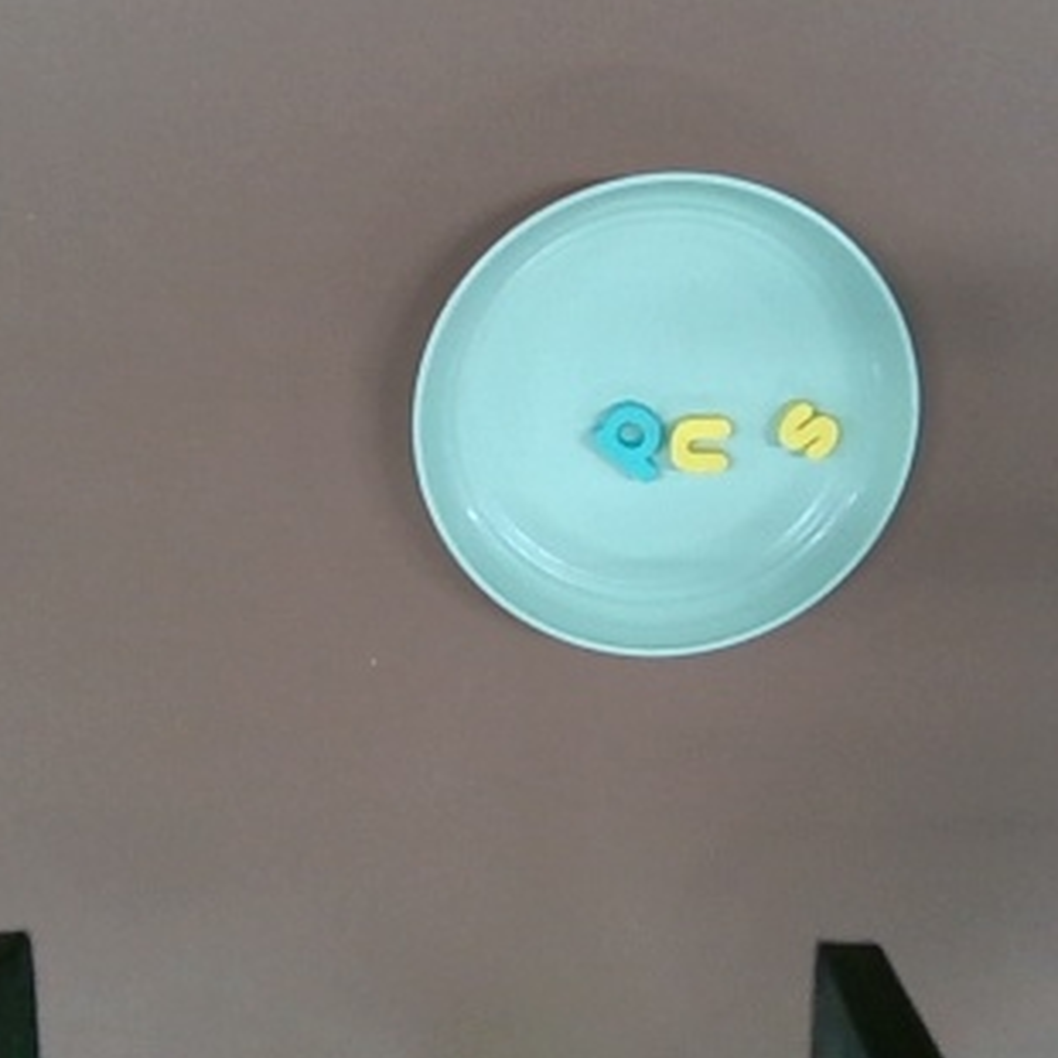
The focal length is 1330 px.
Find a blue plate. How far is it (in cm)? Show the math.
Position in the image: (687, 295)
Edge pixels: (414, 414), (916, 414)
Apparent size = 916 − 414 = 502 px
Real size ≈ 19.7 cm
Distance from the camera = focal length × real size / apparent size = 1330 × 19.7 / 502 = 52.2 cm
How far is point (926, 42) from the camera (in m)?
0.492
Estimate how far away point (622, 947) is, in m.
0.634
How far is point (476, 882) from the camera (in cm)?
62.0
